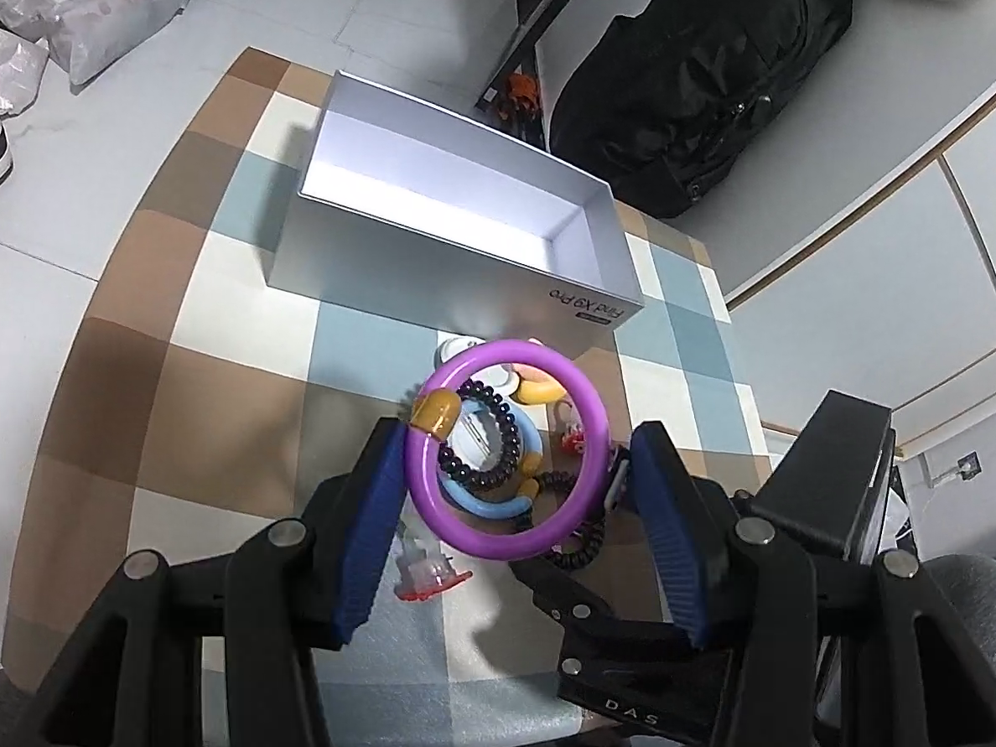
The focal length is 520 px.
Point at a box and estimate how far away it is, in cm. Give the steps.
Position in the image: (404, 165)
Opposite edges: (300, 178), (632, 264)
Size in the image = √((632 - 300)² + (264 - 178)²) = 343 px
Real size ≈ 19.5 cm
Depth = focal length × real size / size in the image = 520 × 19.5 / 343 = 29.6 cm
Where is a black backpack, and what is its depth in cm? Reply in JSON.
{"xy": [661, 108], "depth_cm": 55.2}
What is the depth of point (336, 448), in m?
0.202
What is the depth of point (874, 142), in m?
0.435
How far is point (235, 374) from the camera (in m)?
0.192
